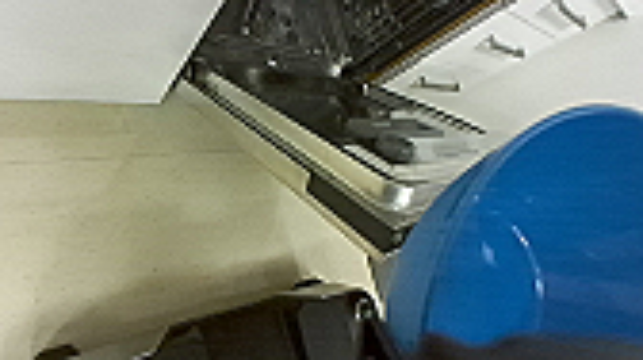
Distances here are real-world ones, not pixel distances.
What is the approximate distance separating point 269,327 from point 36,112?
26.68 inches

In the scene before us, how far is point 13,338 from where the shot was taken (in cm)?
64.2

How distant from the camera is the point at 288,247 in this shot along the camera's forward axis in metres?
1.039

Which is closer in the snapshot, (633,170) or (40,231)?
(633,170)

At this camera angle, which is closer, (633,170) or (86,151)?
(633,170)

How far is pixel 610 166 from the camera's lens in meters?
0.207

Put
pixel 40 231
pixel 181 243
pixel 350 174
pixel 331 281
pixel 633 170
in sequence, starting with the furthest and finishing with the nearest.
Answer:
1. pixel 331 281
2. pixel 181 243
3. pixel 40 231
4. pixel 350 174
5. pixel 633 170

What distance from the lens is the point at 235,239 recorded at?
94.1 cm

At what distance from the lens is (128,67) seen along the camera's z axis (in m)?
0.718

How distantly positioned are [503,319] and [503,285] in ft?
0.061

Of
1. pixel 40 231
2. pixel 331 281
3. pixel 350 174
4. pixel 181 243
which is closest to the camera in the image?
pixel 350 174

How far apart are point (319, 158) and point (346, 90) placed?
567 mm

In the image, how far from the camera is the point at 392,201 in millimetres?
401

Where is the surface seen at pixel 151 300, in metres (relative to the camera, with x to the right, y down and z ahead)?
(-0.386, 0.274, 0.788)

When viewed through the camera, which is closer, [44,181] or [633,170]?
[633,170]

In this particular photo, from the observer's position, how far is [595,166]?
8.24 inches

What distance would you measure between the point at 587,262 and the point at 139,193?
86.3 centimetres

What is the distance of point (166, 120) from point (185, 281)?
41.7 cm

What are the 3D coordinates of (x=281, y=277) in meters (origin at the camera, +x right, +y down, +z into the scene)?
(-0.115, 0.280, 0.997)

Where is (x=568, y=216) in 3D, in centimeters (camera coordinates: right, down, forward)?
(13.6, 2.0, 19.1)

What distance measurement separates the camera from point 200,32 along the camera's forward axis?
660 millimetres

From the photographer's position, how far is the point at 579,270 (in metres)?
0.195

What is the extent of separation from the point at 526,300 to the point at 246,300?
818mm
